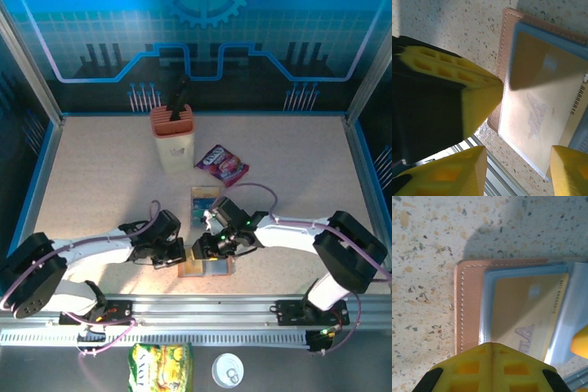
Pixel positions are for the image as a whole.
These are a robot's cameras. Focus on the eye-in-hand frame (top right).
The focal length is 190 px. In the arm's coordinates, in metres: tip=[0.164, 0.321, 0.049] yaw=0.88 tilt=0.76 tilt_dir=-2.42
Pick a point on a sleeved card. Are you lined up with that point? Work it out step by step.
Sleeved card: pixel (548, 108)
Spot straight below the gripper: (550, 131)
Offset right in the picture ≈ -0.001 m
Offset up in the picture ≈ 0.014 m
Picture right, in the arm's axes = (cos(yaw), sin(yaw)) = (cos(0.88), sin(0.88)) = (0.637, 0.771)
Picture up, in the arm's axes = (-sin(yaw), cos(yaw)) = (-0.771, 0.637)
Move = offset right × picture right + offset up × picture up = -0.001 × (0.637, 0.771) + 0.014 × (-0.771, 0.637) = (-0.011, 0.008) m
Goal = tip + move = (0.164, 0.321) + (-0.011, 0.008) = (0.153, 0.329) m
Length of the move = √((-0.011)² + 0.008²) = 0.014 m
Lined up (within 0.02 m)? 0.014 < 0.02, so yes
